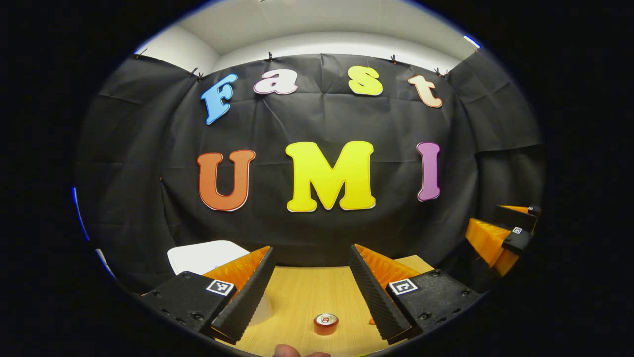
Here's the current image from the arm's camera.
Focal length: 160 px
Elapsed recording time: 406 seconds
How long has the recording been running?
406 seconds
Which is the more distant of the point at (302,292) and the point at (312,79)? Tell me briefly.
The point at (312,79) is further.
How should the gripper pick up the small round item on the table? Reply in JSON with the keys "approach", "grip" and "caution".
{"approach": "centre the open fingers on either side of it", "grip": "close gently on its opposite sides", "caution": "keep clear of the person's hand close by"}
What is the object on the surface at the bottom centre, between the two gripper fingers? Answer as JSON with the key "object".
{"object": "a small round reddish item with a pale top, like a small can or a roll of tape"}
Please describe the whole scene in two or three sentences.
A fisheye view shows a gripper with two black and orange fingers reaching over a light wood-coloured surface, with a small round object between them. Behind it hangs a black cloth backdrop with large colourful letters in two rows, under a pale ceiling. Another orange and black piece shows at the right, and a bit of a person's hand shows at the bottom edge.
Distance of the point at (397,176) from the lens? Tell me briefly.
About 55.4 cm from the camera.
